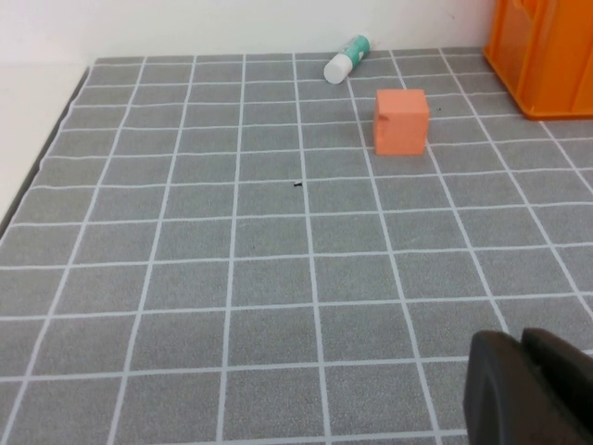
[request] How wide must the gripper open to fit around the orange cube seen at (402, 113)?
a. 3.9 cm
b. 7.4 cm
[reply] a
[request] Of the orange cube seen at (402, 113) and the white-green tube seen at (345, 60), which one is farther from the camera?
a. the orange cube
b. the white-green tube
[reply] b
